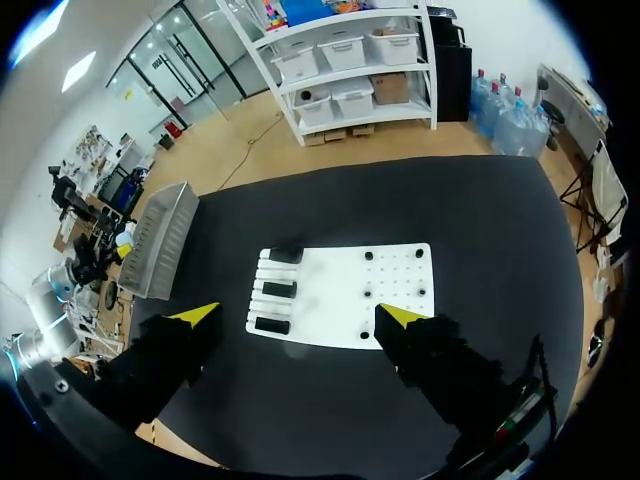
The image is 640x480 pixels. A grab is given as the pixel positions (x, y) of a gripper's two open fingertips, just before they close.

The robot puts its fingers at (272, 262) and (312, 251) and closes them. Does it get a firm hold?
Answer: Yes

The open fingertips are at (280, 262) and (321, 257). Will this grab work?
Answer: No

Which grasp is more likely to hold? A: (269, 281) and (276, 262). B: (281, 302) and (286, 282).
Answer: B

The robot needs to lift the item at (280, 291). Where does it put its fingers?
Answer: [[283, 304], [287, 280]]

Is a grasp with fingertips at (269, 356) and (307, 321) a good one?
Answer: No

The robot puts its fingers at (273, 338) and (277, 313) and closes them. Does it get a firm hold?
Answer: Yes

